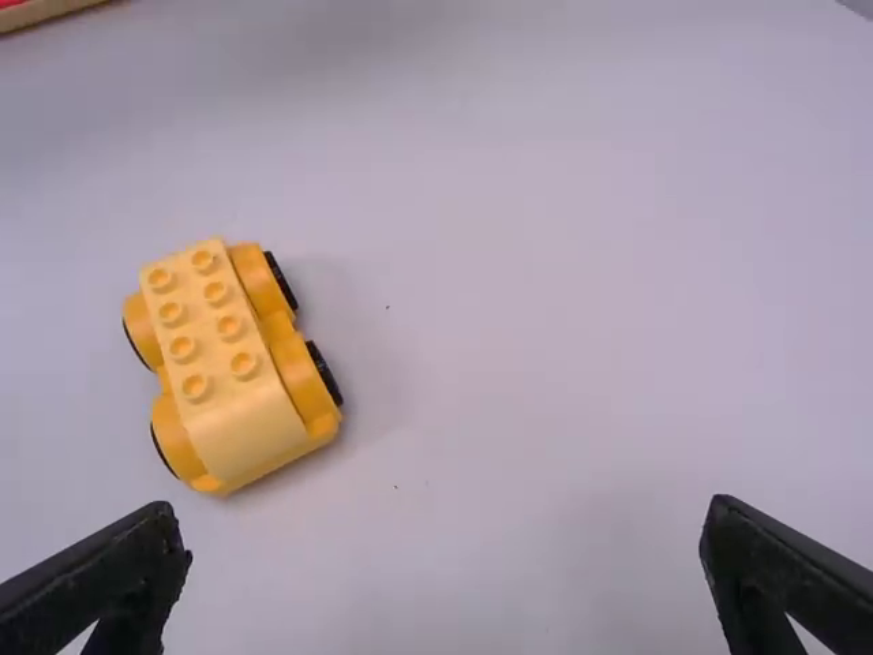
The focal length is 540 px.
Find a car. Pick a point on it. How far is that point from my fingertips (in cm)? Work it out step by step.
Where the fingertips would meet: pixel (442, 530), depth ≈ 9.5 cm
Car: pixel (225, 362), depth ≈ 17.3 cm
Ahead = object depth − fingertip depth = 17.3 − 9.5 = 7.8 cm
Right of the fingertips ≈ -6.9 cm
Down from the fingertips ≈ -2.6 cm
Total distance = √(ahead² + right² + down²) = √(7.8² + (-6.9)² + (-2.6)²) = 10.7 cm
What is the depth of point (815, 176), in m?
0.25
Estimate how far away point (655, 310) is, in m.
0.22
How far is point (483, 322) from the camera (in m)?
0.22
